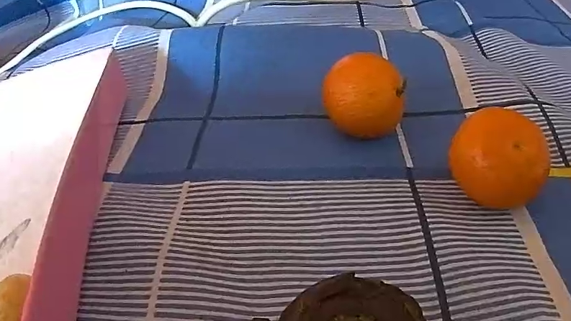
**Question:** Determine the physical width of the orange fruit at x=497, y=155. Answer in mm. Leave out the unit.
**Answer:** 38

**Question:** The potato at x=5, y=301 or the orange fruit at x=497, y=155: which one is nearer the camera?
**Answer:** potato

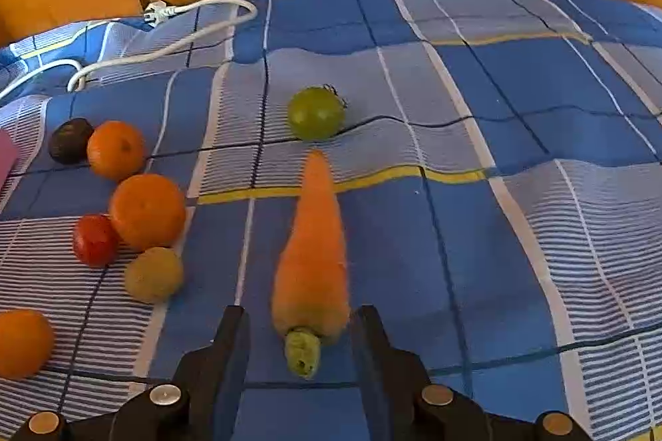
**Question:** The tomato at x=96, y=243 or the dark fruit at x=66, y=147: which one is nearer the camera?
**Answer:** tomato

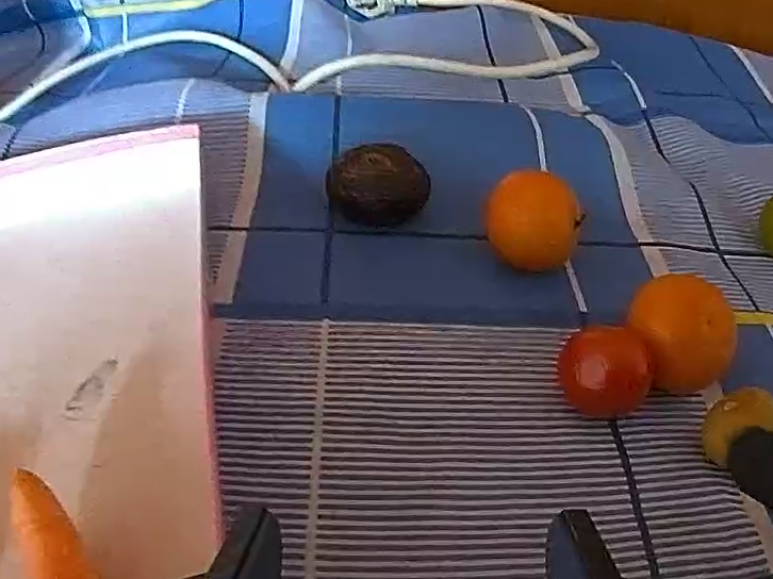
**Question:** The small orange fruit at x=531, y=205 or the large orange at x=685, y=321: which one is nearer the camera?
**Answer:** large orange

